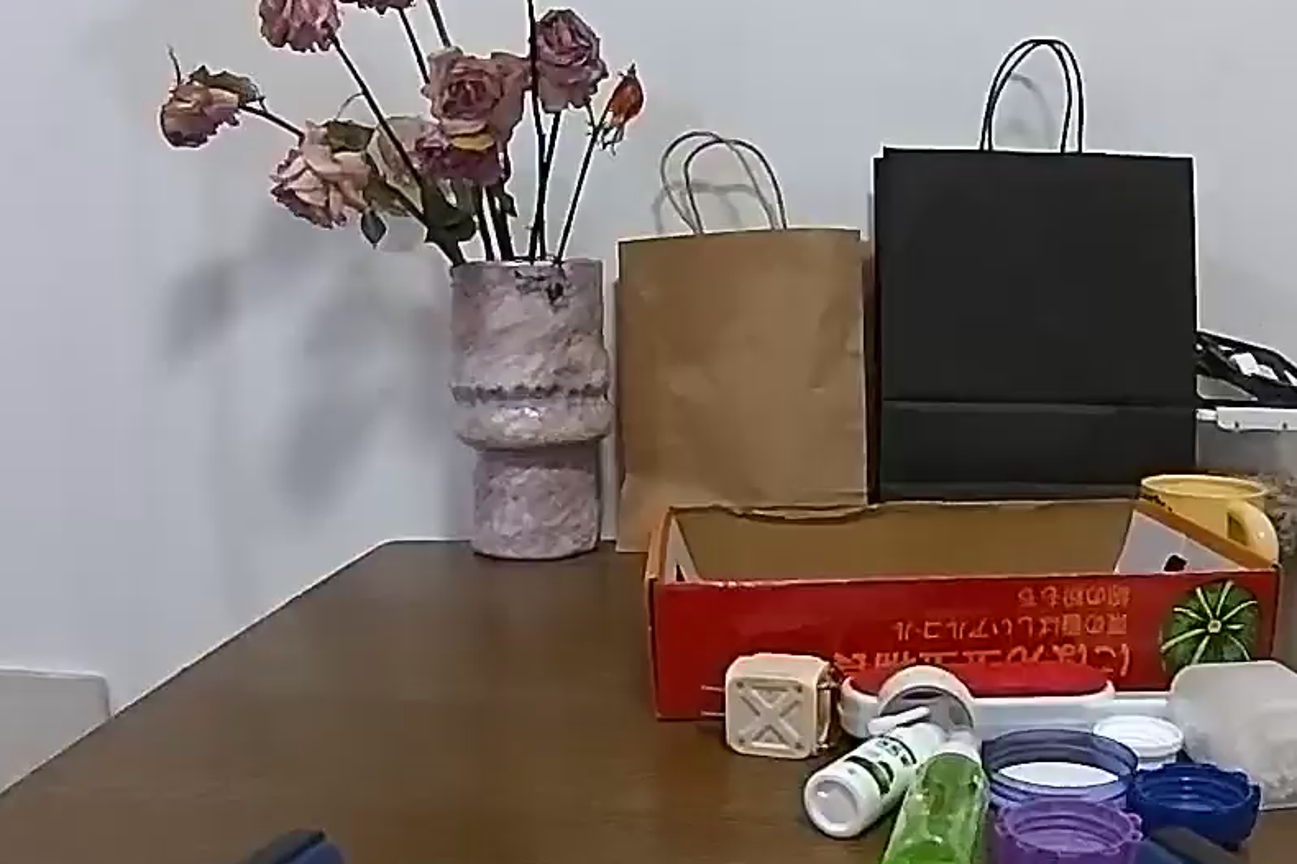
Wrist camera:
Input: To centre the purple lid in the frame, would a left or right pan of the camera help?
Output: right
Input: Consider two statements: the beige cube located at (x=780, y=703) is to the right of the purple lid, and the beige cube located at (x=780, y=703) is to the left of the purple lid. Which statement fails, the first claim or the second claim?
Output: the first claim
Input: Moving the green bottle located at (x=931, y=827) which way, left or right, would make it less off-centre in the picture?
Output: left
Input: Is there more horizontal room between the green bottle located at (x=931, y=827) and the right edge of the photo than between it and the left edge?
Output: no
